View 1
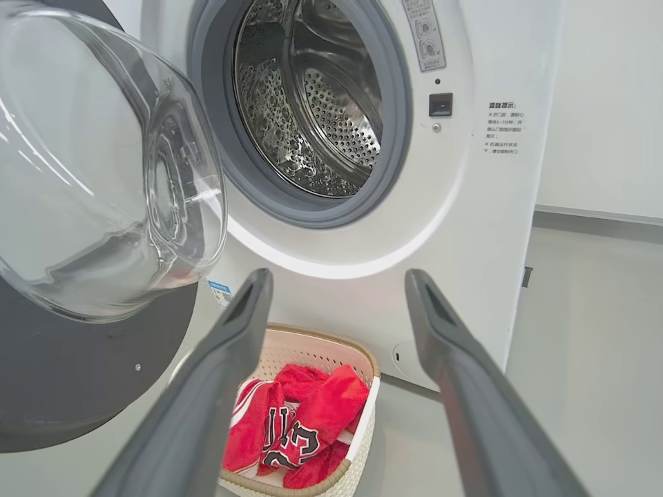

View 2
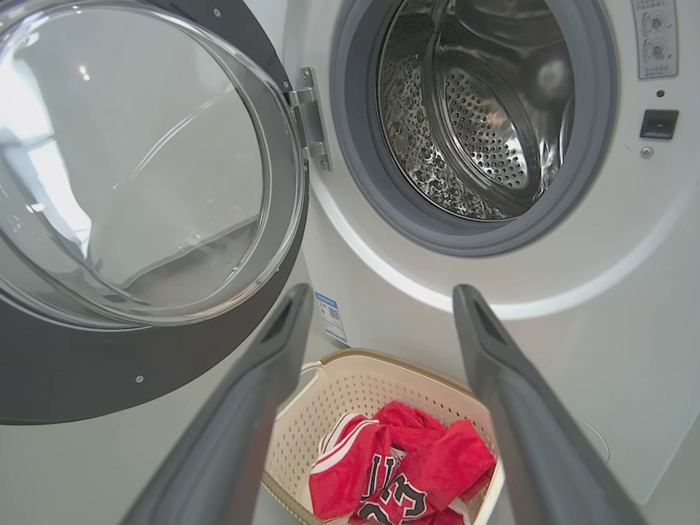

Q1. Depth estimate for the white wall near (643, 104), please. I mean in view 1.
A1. The depth is 29.4 inches.

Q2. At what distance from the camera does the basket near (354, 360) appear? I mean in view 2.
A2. I'd say 21.9 inches.

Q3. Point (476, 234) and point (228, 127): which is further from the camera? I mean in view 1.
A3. Farther: point (228, 127)

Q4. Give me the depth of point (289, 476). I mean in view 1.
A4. I'd say 18.1 inches.

